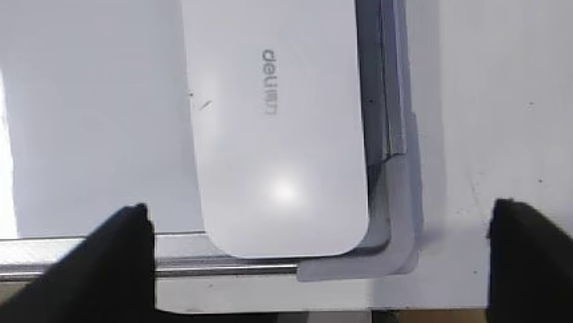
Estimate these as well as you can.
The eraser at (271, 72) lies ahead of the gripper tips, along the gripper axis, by 10.9 cm.
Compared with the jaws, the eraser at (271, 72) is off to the left.
